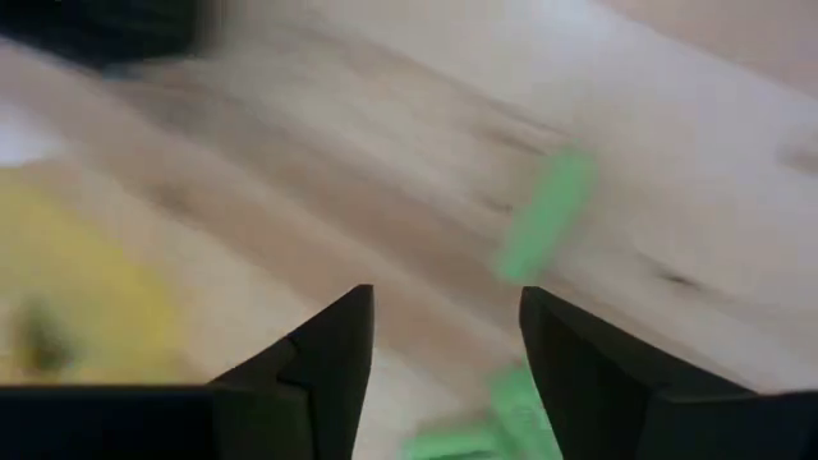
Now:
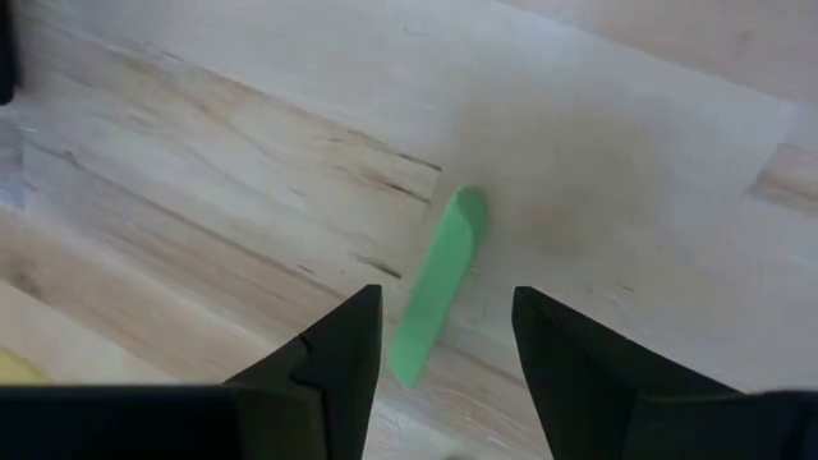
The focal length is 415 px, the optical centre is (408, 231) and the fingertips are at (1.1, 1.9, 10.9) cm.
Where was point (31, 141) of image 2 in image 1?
[208, 89]
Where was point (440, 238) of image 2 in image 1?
[550, 184]
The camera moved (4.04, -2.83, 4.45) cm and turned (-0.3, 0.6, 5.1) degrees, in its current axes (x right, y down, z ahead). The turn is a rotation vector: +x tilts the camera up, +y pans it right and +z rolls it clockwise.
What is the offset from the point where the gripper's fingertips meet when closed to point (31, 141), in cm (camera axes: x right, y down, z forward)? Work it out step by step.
In image 1: (208, 89)
Lens distortion: small
Corrected for the turn = (208, 89) rotated by (0.3, -0.6, -5.1) degrees = (190, 104)
Disparity in x = 190 - 31 = 159 px
Pixels from centre = 190 - 408 = -218 px
Depth = (focal length · move right - pixels from centre · move ahead) / disparity = (415 · 4.04 - (-218) · 4.45) / 159 = (1676.6 - (-970.1)) / 159 = 2646.7 / 159 = 16.6 cm
Right of the camera ≈ -15.3 cm
Down from the camera ≈ -3.7 cm
From the fingertips = (right, down, depth) - fingertips = (-15.3, -3.7, 16.6) - (1.1, 1.9, 10.9) = (-16.4, -5.6, 5.7) cm
If I closed now, would that point be between the fingertips? no
